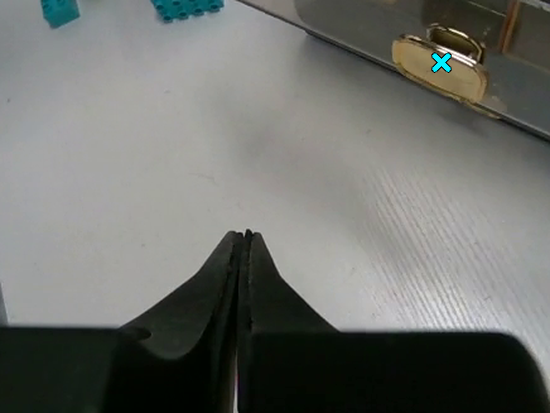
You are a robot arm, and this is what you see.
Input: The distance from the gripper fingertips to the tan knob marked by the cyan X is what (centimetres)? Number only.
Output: 10.2
